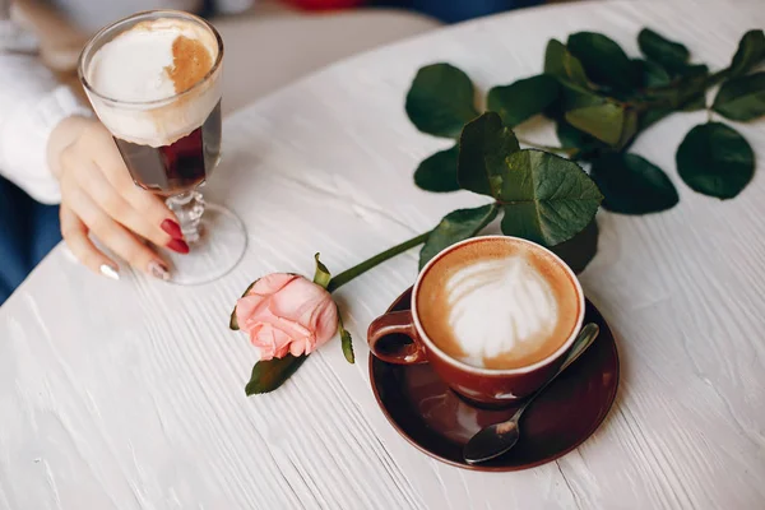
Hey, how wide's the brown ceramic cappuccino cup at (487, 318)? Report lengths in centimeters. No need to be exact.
I'd say 9 cm.
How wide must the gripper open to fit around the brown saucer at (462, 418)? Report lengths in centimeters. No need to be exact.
I'd say 13 cm.
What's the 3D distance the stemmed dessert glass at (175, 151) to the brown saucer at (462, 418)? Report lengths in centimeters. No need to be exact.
~23 cm
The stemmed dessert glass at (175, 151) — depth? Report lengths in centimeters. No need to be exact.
66 cm or so.
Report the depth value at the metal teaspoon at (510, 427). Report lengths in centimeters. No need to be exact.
About 61 cm from the camera.
